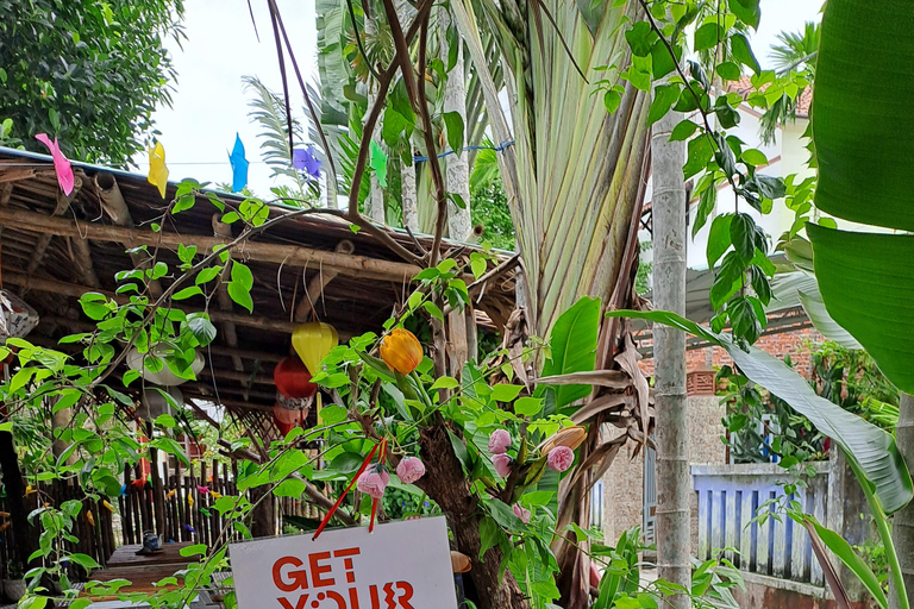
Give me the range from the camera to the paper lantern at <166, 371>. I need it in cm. ~471.2 centimeters
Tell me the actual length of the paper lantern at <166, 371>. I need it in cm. ~35.6 centimeters
